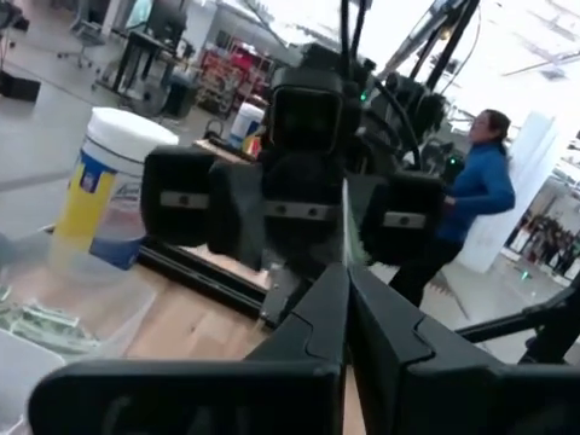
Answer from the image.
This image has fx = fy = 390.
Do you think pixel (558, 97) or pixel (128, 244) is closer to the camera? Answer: Between pixel (558, 97) and pixel (128, 244), the lens is nearest to pixel (128, 244).
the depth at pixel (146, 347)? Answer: The camera's distance to pixel (146, 347) comes out to 46.4 centimetres.
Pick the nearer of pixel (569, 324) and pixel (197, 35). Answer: From the camera's viewpoint, the closer of pixel (569, 324) and pixel (197, 35) is pixel (569, 324).
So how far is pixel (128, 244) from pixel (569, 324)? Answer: From pixel (128, 244) to pixel (569, 324) it is 65.8 centimetres.
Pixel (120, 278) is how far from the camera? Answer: The z-distance from the camera to pixel (120, 278) is 45.7 centimetres.
